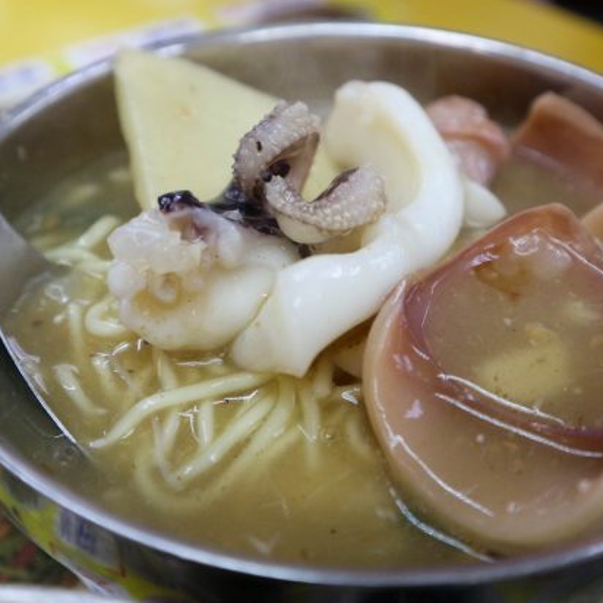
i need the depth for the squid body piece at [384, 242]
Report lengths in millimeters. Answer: About 227 millimeters.
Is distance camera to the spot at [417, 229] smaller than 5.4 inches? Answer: no
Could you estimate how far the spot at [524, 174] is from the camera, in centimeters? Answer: It's 28 centimeters away.
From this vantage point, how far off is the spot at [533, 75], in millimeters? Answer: I'd say 282 millimeters.
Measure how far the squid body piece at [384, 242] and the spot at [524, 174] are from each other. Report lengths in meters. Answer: Roughly 0.07 meters.
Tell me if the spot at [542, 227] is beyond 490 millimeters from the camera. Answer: no
